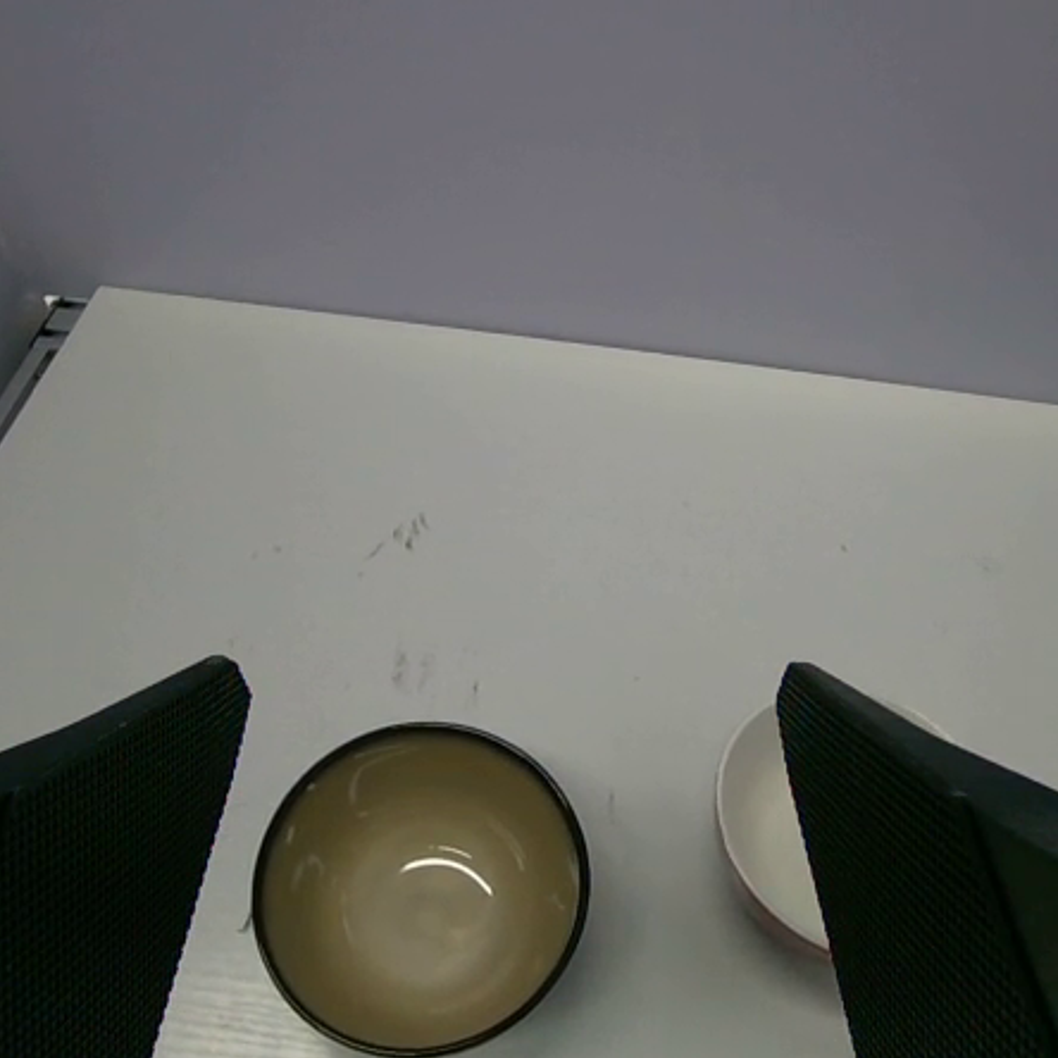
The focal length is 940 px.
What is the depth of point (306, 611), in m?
0.486
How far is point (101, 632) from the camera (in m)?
0.472
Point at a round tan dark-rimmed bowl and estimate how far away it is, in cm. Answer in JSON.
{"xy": [422, 861], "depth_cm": 39.4}
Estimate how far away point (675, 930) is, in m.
0.402
